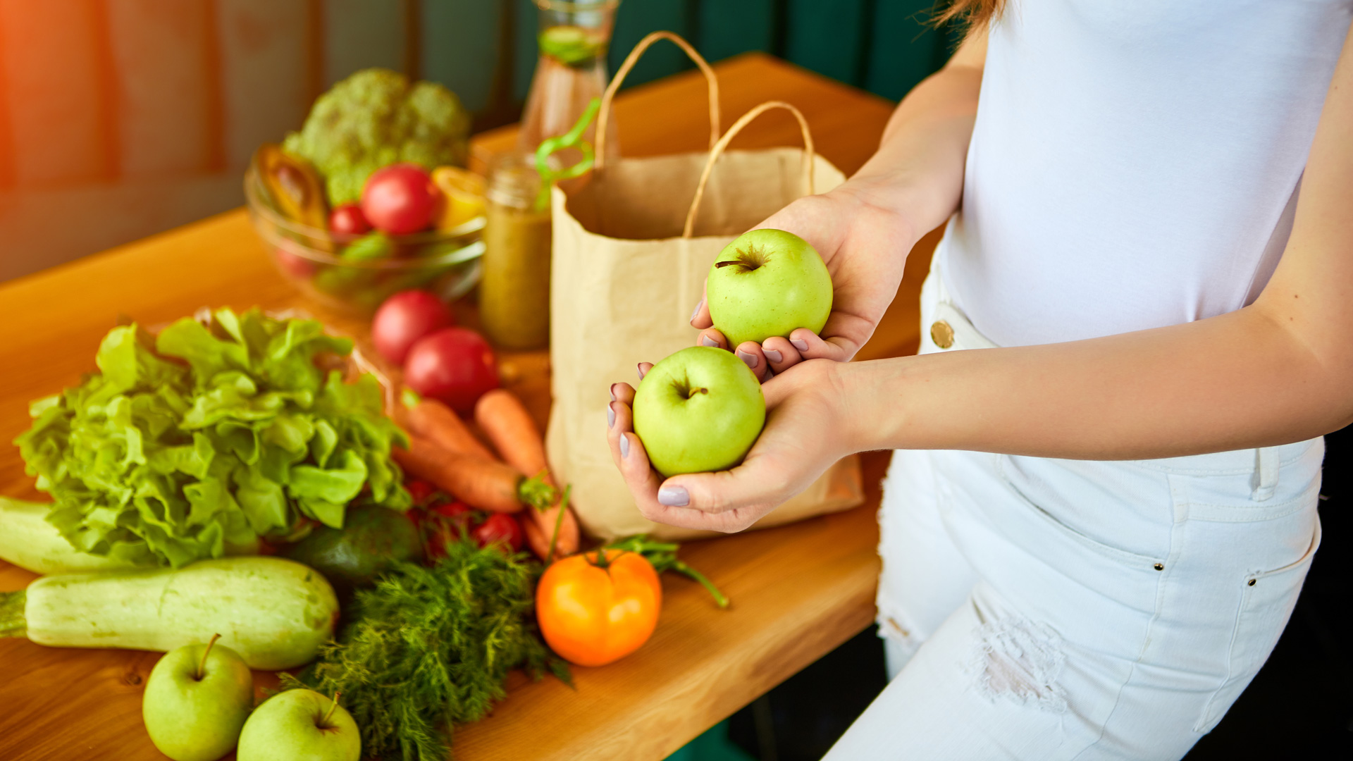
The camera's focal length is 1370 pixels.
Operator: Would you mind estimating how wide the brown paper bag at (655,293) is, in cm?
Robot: 24.8 centimeters
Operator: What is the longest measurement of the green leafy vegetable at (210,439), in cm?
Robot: 22.9 centimeters
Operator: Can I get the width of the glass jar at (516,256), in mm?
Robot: 51 millimeters
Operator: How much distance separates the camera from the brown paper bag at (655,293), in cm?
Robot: 88.6 centimeters
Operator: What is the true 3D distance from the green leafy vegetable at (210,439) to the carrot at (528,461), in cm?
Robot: 23.8 centimeters
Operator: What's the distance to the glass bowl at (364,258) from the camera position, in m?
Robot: 1.090 meters
